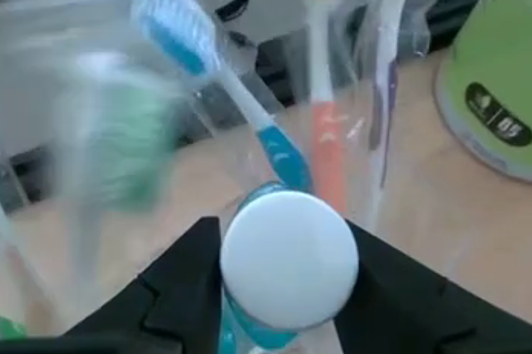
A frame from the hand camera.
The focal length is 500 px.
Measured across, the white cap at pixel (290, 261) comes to 0.9 inches.
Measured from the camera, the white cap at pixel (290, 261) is 3.3 inches away.
